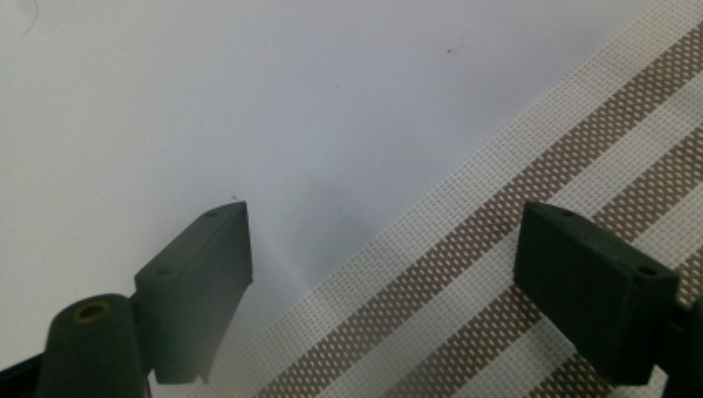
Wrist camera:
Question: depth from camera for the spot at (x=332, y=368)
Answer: Roughly 10.9 cm from the viewpoint.

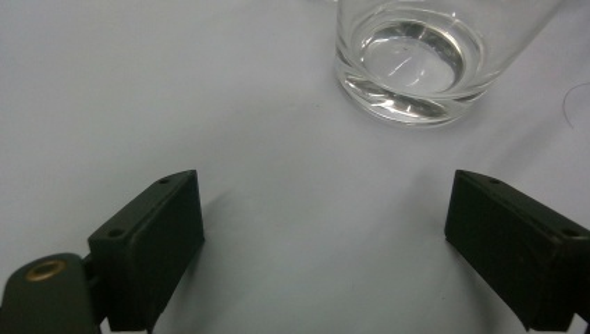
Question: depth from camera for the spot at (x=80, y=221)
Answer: Roughly 10.1 cm from the viewpoint.

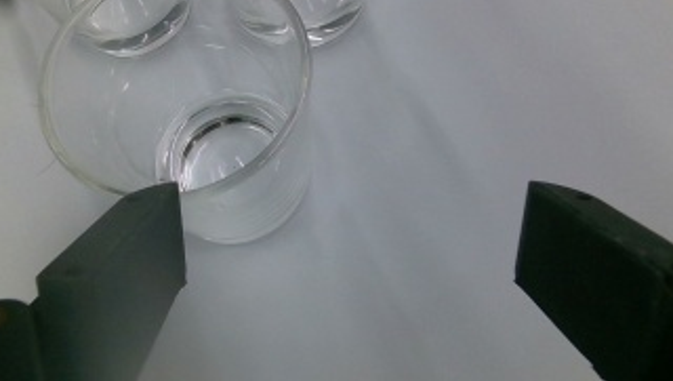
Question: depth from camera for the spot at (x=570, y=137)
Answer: Roughly 20.3 cm from the viewpoint.

